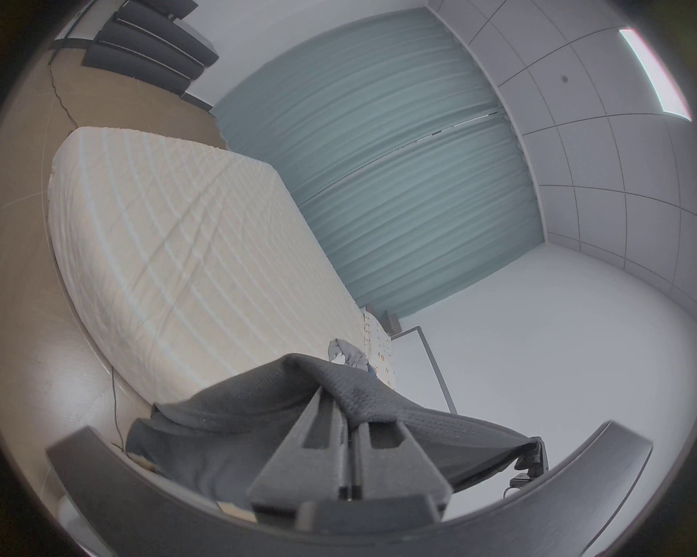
Prompt: Between pixel x=354, y=343 and pixel x=393, y=267, which is further from where the shot was taken? Tell me briefly.
Response: Farther: pixel x=393, y=267

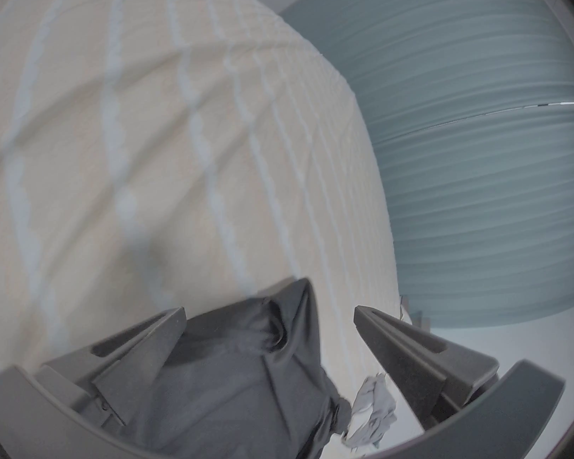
Prompt: Between pixel x=205, y=125 and pixel x=336, y=164, which is further from where the shot was taken? Tell me briefly.
Response: Farther: pixel x=336, y=164

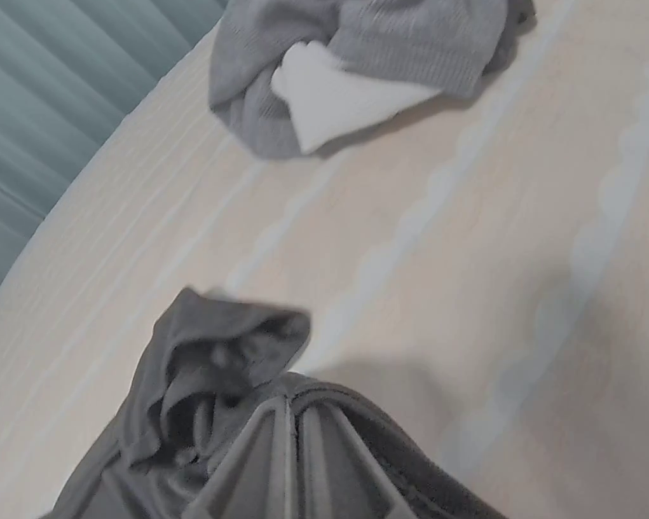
Prompt: Between pixel x=367, y=224 and pixel x=550, y=300, which is further from where the shot was taken? Tell me briefly.
Response: Farther: pixel x=367, y=224

